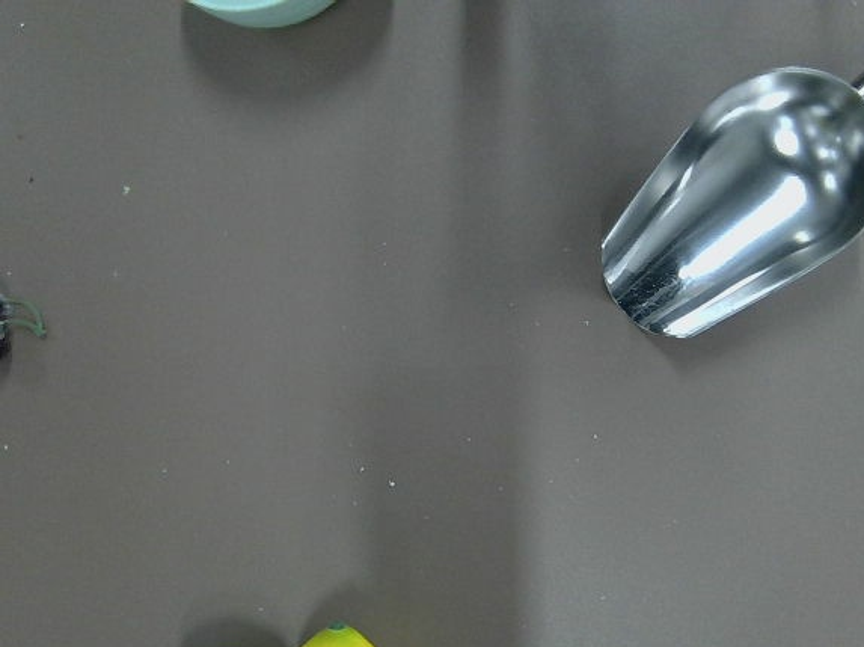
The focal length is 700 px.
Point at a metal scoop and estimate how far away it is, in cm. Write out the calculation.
Position in the image: (775, 180)
Opposite edges: (746, 82), (847, 243)
Apparent size = sqrt((847 - 746)^2 + (243 - 82)^2) = 190 px
True size ≈ 9.4 cm
Distance = focal length * true size / apparent size = 700 * 9.4 / 190 = 34.6 cm
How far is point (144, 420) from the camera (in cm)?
42.2
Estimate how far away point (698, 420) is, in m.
0.375
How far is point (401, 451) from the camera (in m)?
0.398
